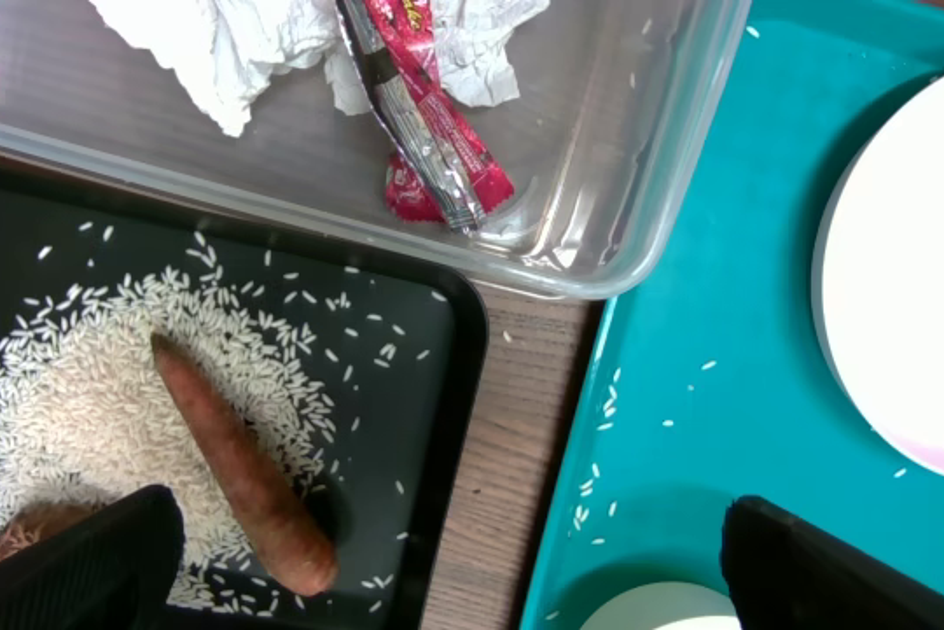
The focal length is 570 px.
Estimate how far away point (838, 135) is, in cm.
25.3
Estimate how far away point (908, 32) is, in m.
0.241
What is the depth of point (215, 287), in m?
0.243
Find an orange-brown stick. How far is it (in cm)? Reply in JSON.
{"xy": [291, 545], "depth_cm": 22.9}
